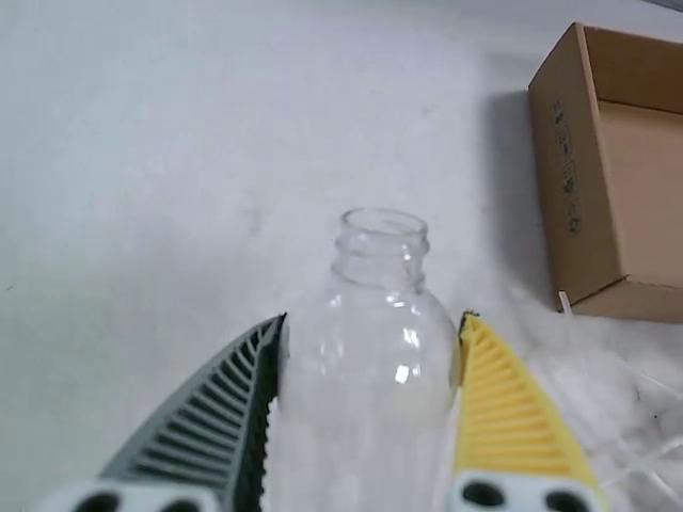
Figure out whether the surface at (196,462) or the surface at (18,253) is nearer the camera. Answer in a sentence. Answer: The surface at (196,462) is nearer the lens.
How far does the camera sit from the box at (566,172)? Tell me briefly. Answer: Around 10.2in.
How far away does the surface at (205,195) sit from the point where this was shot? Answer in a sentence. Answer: The depth is 9.9in.
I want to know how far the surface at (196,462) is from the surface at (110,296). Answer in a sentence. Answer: The distance is about 6.3in.
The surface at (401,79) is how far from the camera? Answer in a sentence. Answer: I'd estimate 12.3in.
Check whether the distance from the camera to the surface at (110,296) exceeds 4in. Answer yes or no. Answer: yes
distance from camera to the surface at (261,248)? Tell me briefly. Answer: Roughly 9.5in from the viewpoint.
